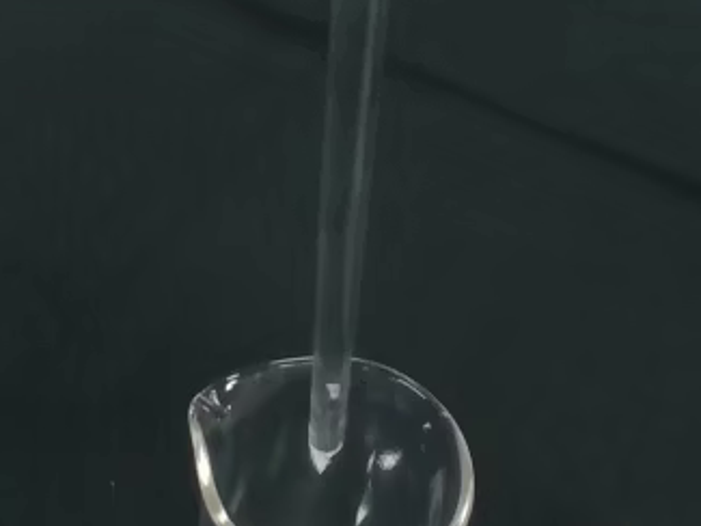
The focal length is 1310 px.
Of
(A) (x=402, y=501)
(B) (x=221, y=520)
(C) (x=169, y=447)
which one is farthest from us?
(C) (x=169, y=447)

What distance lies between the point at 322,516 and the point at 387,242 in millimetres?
163

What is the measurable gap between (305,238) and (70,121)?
0.113m

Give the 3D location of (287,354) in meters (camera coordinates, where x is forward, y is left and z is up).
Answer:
(0.466, 0.022, -0.032)

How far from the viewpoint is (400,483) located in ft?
1.148

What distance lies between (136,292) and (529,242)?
0.155m

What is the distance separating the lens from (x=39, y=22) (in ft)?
1.890

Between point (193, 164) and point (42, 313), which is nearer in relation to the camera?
point (42, 313)

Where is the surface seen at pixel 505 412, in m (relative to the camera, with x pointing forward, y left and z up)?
(0.461, -0.054, -0.052)

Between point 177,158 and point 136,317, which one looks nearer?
point 136,317

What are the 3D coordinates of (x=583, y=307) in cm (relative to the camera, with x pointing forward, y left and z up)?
(50.0, -8.7, -1.6)

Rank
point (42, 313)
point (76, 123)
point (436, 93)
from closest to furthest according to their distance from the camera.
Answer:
point (42, 313) < point (76, 123) < point (436, 93)

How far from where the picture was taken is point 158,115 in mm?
543

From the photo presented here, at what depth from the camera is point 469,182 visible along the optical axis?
0.539 m

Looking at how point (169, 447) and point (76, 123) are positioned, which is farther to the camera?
point (76, 123)

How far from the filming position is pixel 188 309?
474 mm

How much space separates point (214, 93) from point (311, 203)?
7.5 centimetres

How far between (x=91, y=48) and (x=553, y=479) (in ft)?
0.901

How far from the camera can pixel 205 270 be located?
488 millimetres

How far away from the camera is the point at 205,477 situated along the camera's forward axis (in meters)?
0.313

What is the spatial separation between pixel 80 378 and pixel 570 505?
0.168m

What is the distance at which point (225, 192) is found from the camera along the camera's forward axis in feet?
1.698

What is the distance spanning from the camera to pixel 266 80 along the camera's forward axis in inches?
22.38
